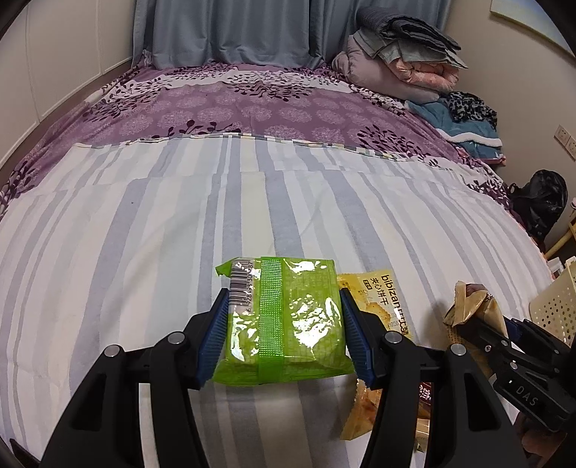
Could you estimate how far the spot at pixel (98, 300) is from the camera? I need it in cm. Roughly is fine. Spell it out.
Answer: Fourteen centimetres
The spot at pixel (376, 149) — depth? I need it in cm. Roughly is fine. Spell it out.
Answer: Fifty-six centimetres
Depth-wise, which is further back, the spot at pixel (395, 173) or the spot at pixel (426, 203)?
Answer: The spot at pixel (395, 173)
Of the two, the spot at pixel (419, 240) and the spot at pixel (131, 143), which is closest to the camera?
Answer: The spot at pixel (419, 240)
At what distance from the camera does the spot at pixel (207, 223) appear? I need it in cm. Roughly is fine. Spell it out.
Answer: Twenty-three centimetres
